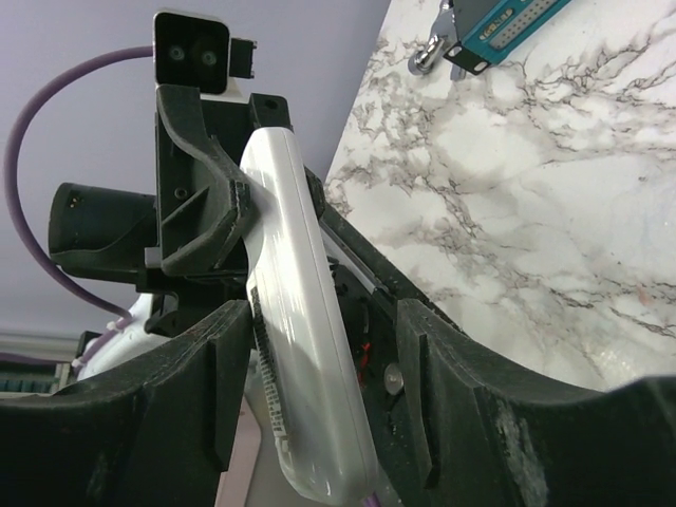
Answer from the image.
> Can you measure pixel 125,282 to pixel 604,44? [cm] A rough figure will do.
37
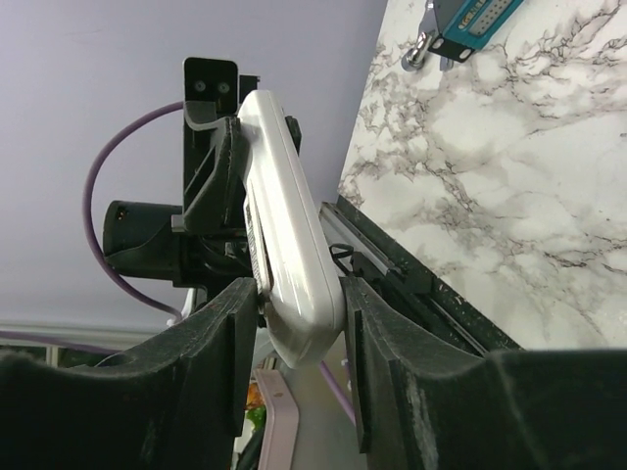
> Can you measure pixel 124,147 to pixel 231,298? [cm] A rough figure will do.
57
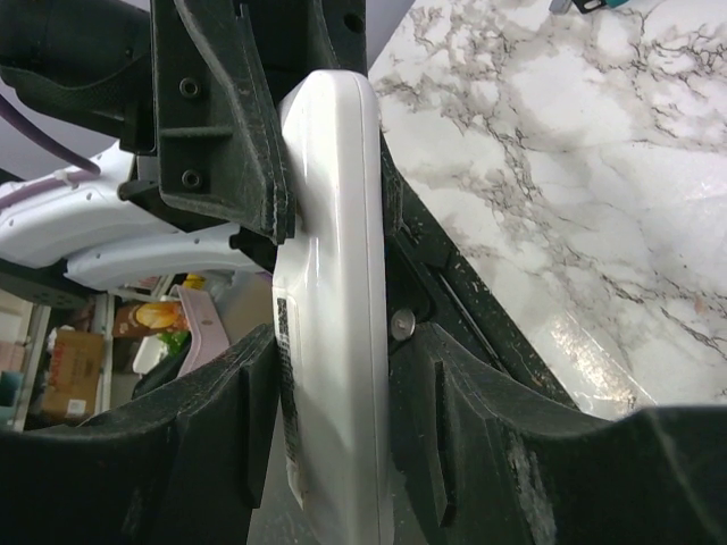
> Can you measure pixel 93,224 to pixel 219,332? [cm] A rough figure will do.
37
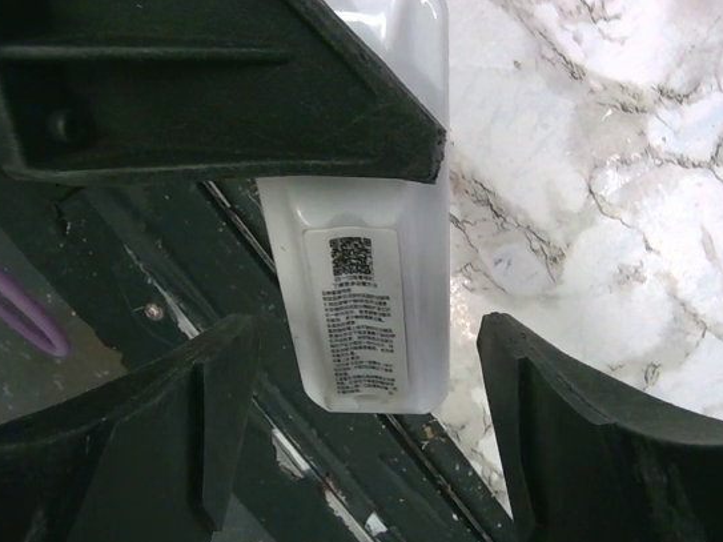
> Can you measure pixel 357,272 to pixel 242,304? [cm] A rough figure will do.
21
